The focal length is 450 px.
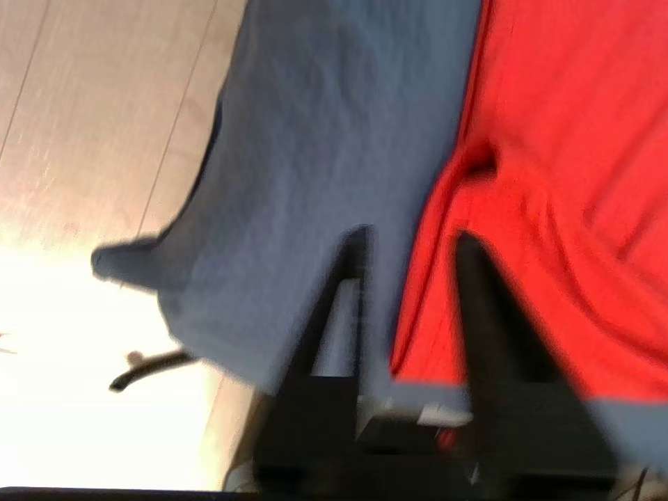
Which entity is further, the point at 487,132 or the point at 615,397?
the point at 615,397

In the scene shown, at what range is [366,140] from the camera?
221mm

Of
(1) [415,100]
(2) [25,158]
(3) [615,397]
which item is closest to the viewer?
(1) [415,100]

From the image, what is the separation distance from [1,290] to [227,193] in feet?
2.209

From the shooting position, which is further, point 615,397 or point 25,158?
point 25,158

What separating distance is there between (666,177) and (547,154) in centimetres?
9.8

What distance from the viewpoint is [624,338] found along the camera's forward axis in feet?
0.885

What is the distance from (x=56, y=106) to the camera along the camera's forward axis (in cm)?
71.0

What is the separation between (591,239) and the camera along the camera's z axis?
9.62 inches

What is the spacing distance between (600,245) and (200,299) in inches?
8.86

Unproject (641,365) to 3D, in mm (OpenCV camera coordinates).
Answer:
(199, 75, 272)

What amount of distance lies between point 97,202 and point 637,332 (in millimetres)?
738

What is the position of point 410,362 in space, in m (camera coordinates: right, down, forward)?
(0.041, 0.060, 0.237)

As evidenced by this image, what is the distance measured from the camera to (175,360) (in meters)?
0.784

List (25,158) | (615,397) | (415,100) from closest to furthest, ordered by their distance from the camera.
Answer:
1. (415,100)
2. (615,397)
3. (25,158)

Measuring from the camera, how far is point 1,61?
68.8cm

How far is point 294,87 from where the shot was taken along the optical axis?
8.94 inches

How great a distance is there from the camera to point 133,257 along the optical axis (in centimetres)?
30.8

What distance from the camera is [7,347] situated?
734mm

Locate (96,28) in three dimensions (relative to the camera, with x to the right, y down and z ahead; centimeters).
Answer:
(-35.4, -33.1, 70.5)

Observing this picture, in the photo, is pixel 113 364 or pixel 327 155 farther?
pixel 113 364

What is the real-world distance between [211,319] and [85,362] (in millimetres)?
626

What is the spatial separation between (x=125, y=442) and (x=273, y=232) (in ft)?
2.397
